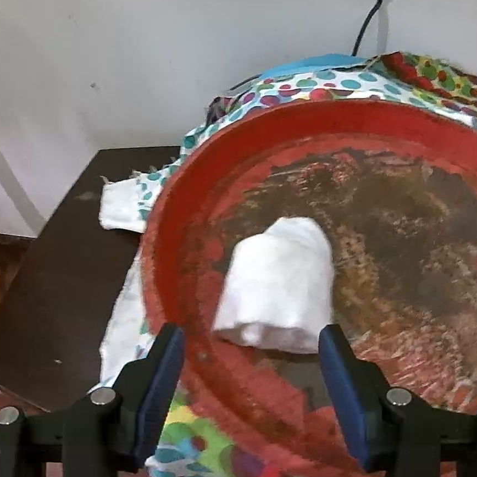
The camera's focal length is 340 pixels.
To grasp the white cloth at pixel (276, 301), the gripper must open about 6 centimeters.
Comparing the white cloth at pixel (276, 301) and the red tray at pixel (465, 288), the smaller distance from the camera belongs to the white cloth.
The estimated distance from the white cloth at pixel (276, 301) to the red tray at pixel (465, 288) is 14 centimeters.
